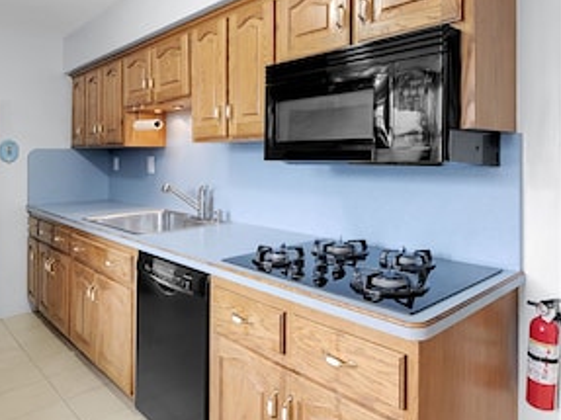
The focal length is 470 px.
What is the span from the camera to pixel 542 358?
1.55m

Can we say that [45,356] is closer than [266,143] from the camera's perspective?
No

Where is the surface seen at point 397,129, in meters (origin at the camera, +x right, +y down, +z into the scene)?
(0.41, -0.28, 1.55)

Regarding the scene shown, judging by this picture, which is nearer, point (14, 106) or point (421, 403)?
point (421, 403)

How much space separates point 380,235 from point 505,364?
72 cm

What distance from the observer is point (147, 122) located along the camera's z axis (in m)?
3.46

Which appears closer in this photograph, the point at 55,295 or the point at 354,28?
the point at 354,28

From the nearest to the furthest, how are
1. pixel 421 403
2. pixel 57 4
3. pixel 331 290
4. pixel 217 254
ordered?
pixel 421 403
pixel 331 290
pixel 217 254
pixel 57 4

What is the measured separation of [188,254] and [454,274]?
3.53 ft

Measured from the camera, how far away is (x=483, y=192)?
171cm

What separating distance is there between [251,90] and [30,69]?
107 inches

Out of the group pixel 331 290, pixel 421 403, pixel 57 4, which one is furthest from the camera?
pixel 57 4

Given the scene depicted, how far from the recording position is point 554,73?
4.88ft

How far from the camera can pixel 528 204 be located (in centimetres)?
160

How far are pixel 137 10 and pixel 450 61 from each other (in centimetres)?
228

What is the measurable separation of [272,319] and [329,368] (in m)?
0.27

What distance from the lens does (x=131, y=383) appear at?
255cm

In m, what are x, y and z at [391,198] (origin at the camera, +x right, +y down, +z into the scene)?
(0.50, -0.06, 2.05)

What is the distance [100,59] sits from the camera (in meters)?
3.60

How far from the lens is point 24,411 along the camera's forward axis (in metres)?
2.67

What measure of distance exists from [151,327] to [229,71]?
4.24ft

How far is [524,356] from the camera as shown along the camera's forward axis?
5.50 feet

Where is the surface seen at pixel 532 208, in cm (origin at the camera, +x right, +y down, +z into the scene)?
(89, -1, 159)
